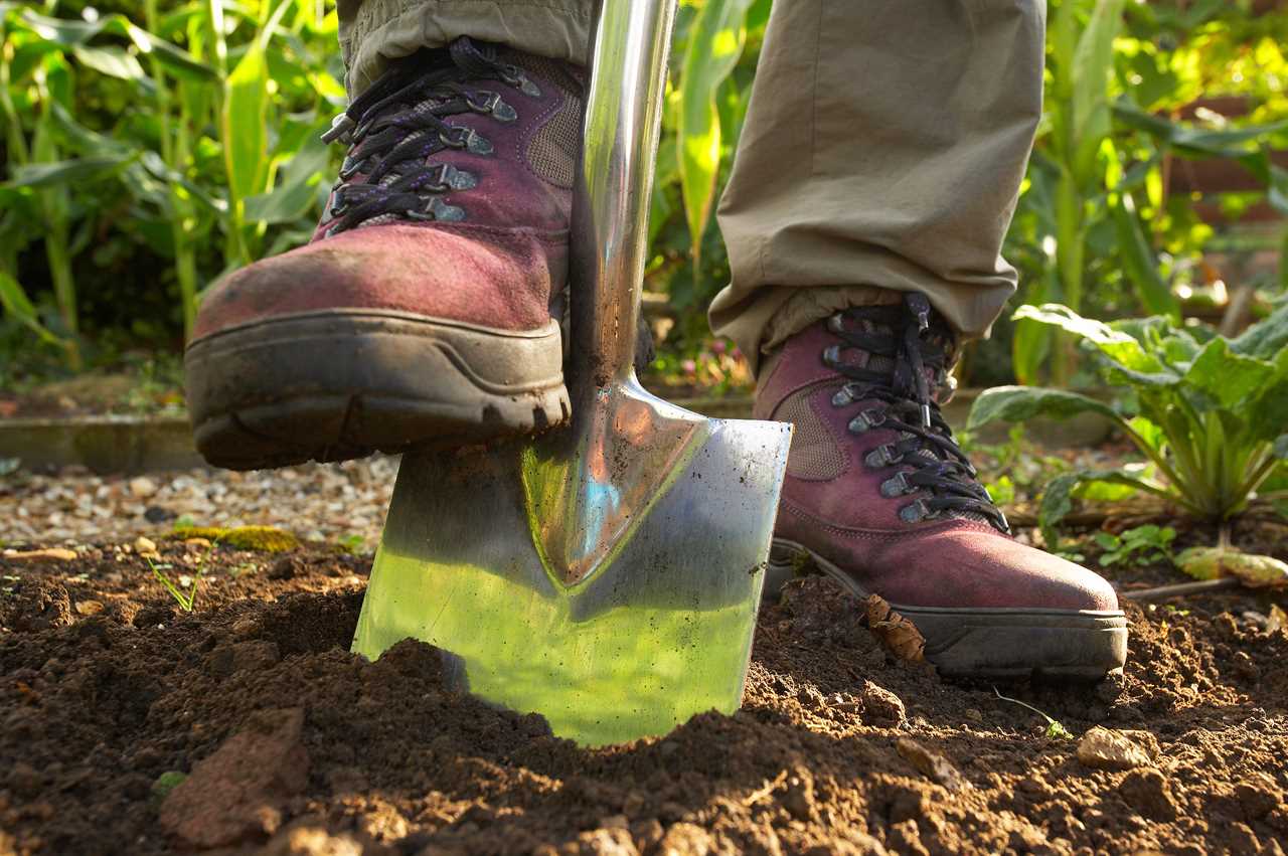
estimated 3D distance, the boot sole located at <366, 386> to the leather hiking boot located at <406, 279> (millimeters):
58
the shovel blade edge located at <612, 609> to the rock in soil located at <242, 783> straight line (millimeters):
193
